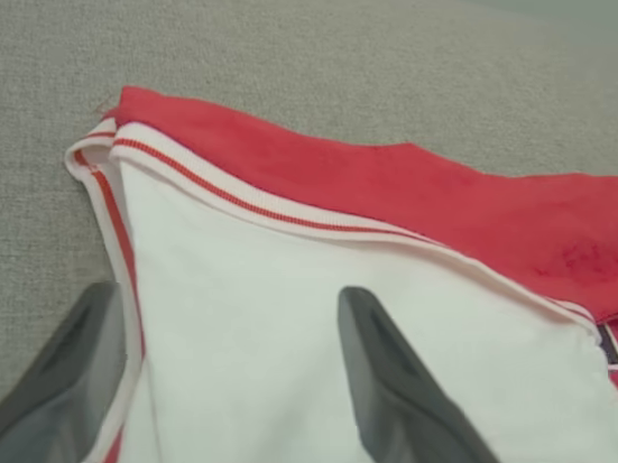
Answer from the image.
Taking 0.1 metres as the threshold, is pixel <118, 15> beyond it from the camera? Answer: Yes.
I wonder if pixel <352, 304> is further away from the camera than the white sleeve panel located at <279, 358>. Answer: No.
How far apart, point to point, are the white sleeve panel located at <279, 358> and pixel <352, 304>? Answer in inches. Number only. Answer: 1.9
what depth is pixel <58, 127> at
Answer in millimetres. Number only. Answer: 200
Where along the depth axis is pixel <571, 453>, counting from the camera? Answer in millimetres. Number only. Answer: 153
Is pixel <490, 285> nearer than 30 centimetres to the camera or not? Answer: Yes.
